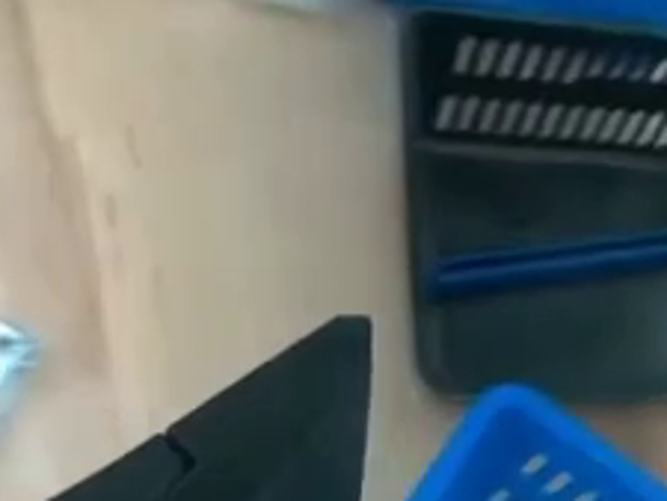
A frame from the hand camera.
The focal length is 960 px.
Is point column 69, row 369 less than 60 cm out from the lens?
yes

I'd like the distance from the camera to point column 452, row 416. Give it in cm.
26.8 cm

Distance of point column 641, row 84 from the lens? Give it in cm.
28.3 cm

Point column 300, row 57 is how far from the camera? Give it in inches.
12.4 in

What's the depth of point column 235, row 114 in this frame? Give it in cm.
30.1 cm

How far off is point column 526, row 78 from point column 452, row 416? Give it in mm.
101 mm

